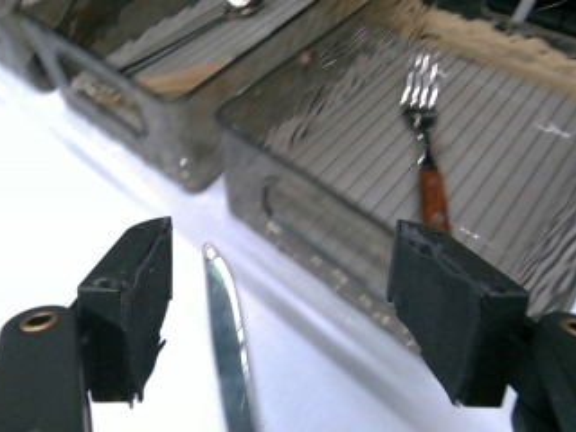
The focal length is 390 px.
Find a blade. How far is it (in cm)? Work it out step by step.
Location: (227, 335)
Endpoints: (212, 339), (244, 335)
Span in pixels = √((244 - 212)² + (339 - 335)²) = 32 px
Actual span ≈ 1.6 cm
Depth = focal length × actual span / span in pixels = 390 × 1.6 / 32 = 19.5 cm
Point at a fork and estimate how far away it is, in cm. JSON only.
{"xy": [422, 83], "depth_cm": 30.0}
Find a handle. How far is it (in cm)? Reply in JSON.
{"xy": [432, 180], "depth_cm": 24.3}
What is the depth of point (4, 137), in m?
0.293
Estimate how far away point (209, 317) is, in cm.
20.5
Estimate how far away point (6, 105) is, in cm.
31.4
